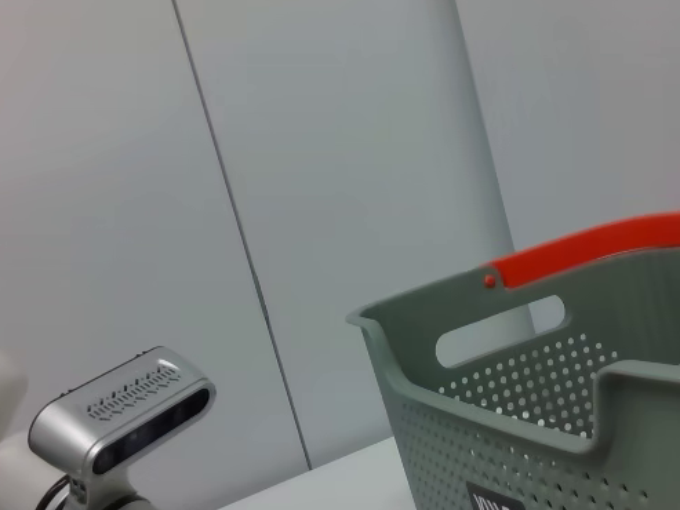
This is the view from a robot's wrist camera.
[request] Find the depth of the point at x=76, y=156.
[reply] 78.5cm
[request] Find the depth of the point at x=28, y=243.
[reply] 77.3cm
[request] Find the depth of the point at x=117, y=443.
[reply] 44.0cm
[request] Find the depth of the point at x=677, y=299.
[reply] 60.9cm
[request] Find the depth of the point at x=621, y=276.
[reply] 62.7cm
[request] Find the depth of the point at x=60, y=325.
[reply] 78.6cm
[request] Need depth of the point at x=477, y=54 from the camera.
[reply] 88.8cm
